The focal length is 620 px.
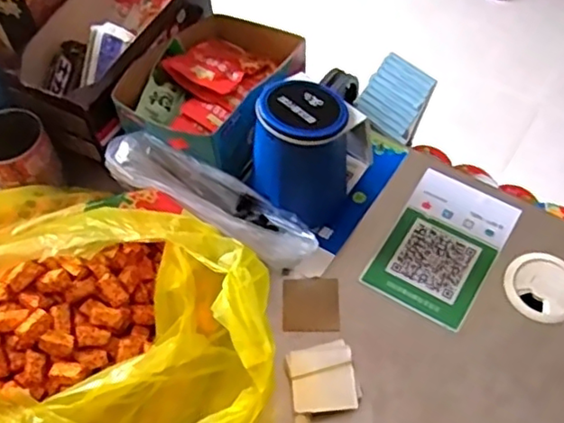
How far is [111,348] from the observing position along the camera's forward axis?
0.449m

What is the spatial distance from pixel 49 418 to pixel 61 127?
0.934 ft

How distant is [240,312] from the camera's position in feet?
1.227

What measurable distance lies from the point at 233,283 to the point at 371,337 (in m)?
0.186

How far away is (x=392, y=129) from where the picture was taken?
0.655 meters

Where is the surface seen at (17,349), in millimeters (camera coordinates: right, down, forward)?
(-187, 98, 438)

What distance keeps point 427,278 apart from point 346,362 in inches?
4.61

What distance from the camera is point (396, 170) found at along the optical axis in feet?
2.014

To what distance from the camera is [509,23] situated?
1.924 metres

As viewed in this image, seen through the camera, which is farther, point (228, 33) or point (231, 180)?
point (228, 33)

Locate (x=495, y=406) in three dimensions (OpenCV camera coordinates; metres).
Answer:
(0.172, 0.157, 0.484)

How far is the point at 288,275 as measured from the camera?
1.807 ft

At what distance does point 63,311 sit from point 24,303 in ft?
0.091

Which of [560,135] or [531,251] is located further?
[560,135]

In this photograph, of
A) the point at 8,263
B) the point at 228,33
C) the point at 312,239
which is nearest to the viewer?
the point at 8,263

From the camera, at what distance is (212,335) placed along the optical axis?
1.518ft

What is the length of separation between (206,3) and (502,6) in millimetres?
1556

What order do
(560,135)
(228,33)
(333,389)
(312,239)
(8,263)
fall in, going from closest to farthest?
(8,263), (333,389), (312,239), (228,33), (560,135)

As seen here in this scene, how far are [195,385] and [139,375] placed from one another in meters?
0.054

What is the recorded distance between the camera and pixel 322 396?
473mm

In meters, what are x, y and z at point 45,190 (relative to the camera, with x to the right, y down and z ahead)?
(-0.201, -0.017, 0.537)

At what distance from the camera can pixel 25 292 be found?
454mm

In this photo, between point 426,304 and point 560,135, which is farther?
point 560,135
